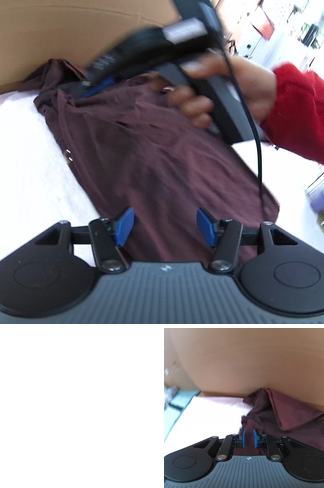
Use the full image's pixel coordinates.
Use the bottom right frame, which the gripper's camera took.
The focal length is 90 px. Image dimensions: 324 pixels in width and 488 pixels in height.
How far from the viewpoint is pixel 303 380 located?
169mm

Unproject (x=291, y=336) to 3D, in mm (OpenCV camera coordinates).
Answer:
(83, -131, 110)

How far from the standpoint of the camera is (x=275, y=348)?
0.148 meters

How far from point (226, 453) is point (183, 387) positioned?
0.668m

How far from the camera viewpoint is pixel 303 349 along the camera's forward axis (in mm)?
119

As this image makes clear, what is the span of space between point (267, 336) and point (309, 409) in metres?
0.180

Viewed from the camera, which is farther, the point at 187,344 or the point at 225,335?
the point at 187,344

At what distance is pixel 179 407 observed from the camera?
0.379m

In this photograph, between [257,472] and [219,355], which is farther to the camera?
[219,355]

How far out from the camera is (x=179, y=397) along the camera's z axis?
46.2 centimetres

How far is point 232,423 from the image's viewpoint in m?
0.227

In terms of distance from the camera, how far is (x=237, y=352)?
0.195 metres

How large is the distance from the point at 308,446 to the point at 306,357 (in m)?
0.165

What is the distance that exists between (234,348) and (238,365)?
0.053 metres

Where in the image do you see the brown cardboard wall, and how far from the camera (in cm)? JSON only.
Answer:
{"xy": [248, 365], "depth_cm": 21.3}

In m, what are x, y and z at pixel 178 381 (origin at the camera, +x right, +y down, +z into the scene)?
(-0.488, -0.201, 0.536)

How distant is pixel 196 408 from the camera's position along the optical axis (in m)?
0.324

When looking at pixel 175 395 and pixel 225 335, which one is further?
pixel 175 395
